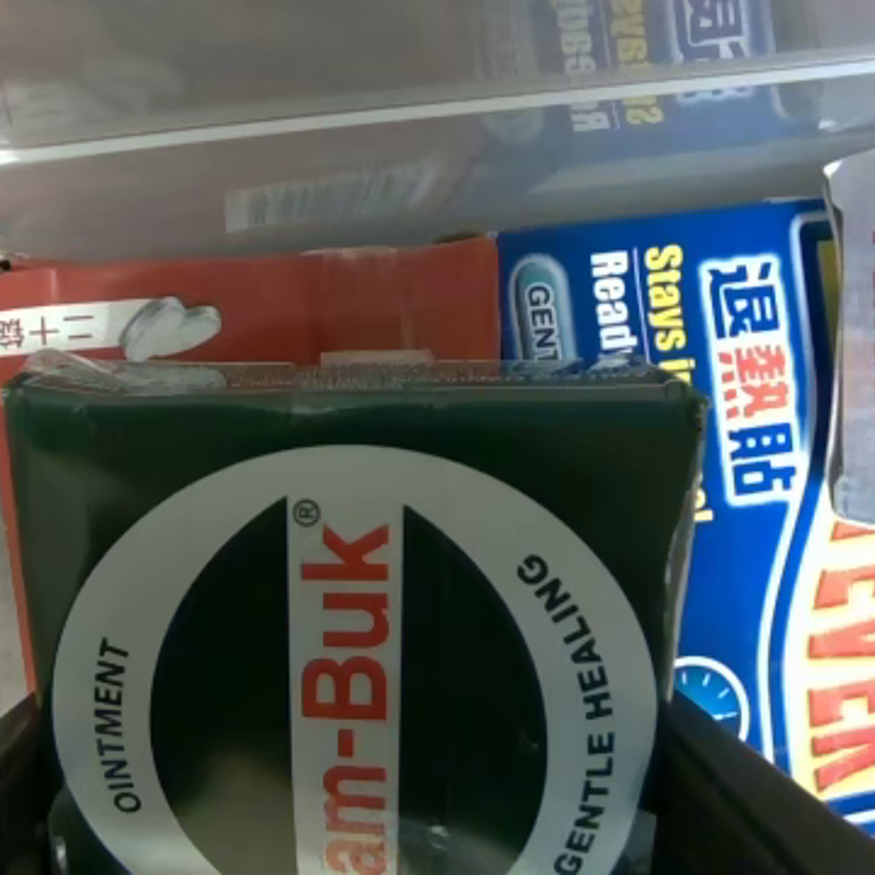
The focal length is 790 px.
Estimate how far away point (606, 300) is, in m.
0.116
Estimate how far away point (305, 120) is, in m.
0.138
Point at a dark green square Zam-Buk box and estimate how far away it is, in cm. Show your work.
Location: (353, 555)
Edge pixels: (30, 616), (676, 624)
Size in the image = √((676 − 30)² + (624 − 616)²) = 646 px
Actual size ≈ 5.8 cm
Depth = focal length × actual size ÷ size in the image = 790 × 5.8 ÷ 646 = 7.1 cm
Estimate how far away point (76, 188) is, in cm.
13.4
